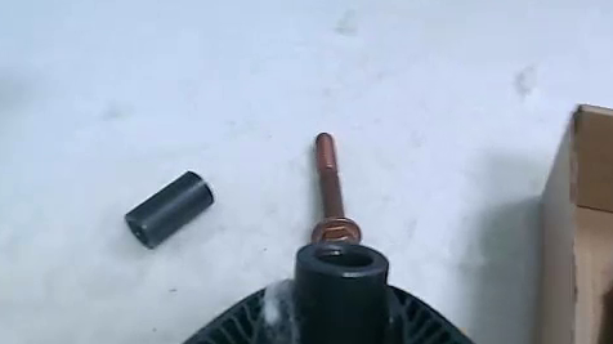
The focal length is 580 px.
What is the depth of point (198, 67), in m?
0.33
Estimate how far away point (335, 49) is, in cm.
34.6
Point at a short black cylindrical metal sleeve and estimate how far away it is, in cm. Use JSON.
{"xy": [340, 280], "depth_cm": 11.3}
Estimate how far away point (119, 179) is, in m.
0.27
